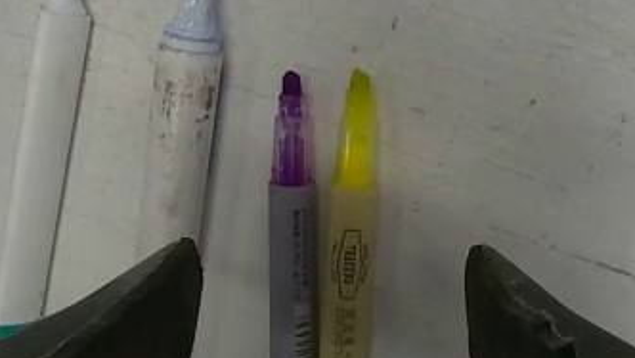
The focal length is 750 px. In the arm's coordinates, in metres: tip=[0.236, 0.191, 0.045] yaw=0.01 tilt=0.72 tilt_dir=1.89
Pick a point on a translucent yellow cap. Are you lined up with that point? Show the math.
Translucent yellow cap: pixel (358, 125)
Where the gripper would land if lowered vertically: (361, 232)
Gap right in the picture ≈ -0.002 m
Gap up in the picture ≈ 0.024 m
Picture right, in the arm's axes = (cos(yaw), sin(yaw)) = (cos(0.01), sin(0.01)) = (1.000, 0.010)
Picture up, in the arm's axes = (-sin(yaw), cos(yaw)) = (-0.010, 1.000)
Move = gap right * picture right + gap up * picture up = -0.002 * (1.000, 0.010) + 0.024 * (-0.010, 1.000) = (-0.002, 0.024) m
Target = tip + move = (0.236, 0.191) + (-0.002, 0.024) = (0.234, 0.215) m
Distance to move = sqrt((-0.002)^2 + 0.024^2) = 0.024 m
Lined up (within 0.02 m)? 0.024 >= 0.02, so no
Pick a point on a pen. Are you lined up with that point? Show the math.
Pen: pixel (347, 311)
Where the gripper would land if lowered vertically: (361, 232)
Gap right in the picture ≈ -0.004 m
Gap up in the picture ≈ -0.020 m
Picture right, in the arm's axes = (cos(yaw), sin(yaw)) = (cos(0.01), sin(0.01)) = (1.000, 0.010)
Picture up, in the arm's axes = (-sin(yaw), cos(yaw)) = (-0.010, 1.000)
Move = gap right * picture right + gap up * picture up = -0.004 * (1.000, 0.010) + (-0.020) * (-0.010, 1.000) = (-0.004, -0.020) m
Target = tip + move = (0.236, 0.191) + (-0.004, -0.020) = (0.232, 0.171) m
Distance to move = sqrt((-0.004)^2 + (-0.020)^2) = 0.02040 m
Lined up (within 0.02 m)? 0.02040 >= 0.02, so no
